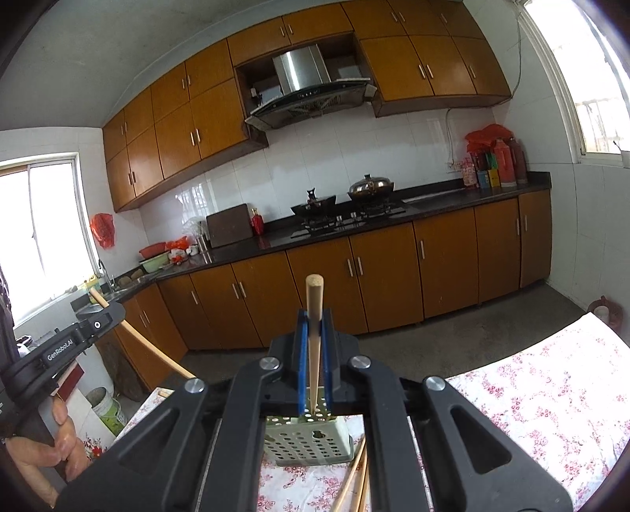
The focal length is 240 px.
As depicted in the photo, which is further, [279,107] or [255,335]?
[255,335]

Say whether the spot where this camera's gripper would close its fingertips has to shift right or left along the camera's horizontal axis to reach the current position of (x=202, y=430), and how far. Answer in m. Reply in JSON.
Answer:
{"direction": "left", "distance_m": 0.035}

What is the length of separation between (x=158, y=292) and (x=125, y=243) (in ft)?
2.67

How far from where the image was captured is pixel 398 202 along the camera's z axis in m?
1.73

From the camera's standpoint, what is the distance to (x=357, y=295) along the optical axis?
1454 mm

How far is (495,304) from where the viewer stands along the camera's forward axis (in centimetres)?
134.8

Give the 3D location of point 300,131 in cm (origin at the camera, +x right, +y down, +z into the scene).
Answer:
(-11.0, -99.5, 174.2)

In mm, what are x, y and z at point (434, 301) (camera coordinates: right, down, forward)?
(778, 289, 1405)

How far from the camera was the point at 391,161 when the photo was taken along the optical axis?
1.71m

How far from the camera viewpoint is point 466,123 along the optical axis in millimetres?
1507

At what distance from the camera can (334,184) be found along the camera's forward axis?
182.6cm

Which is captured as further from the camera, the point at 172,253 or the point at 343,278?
the point at 172,253

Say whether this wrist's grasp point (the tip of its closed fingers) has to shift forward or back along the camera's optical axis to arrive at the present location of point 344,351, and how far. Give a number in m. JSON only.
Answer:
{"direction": "back", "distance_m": 0.041}

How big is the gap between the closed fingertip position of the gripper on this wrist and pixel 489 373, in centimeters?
44.6

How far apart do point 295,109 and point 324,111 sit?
0.925 ft

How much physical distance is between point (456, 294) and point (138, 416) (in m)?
1.70

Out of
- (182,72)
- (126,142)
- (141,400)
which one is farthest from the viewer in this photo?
(126,142)

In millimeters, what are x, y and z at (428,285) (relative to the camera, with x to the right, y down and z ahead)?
(712, 178, 1376)

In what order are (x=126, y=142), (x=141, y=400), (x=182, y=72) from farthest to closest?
(x=126, y=142) > (x=182, y=72) > (x=141, y=400)

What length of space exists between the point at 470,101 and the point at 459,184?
28.01 inches

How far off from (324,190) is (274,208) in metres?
0.43

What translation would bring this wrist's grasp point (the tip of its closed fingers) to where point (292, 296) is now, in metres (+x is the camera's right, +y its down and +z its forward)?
(-0.138, 0.211, 1.380)

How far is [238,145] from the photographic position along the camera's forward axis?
150.5cm

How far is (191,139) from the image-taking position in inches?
58.55

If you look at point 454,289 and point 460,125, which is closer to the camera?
point 454,289

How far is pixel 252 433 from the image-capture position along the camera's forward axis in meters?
0.05

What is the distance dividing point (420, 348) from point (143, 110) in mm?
2838
